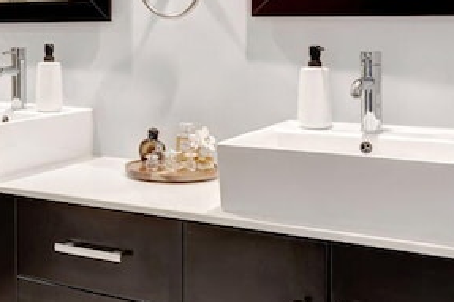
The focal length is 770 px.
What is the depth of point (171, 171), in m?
2.119
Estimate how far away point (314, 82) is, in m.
2.033
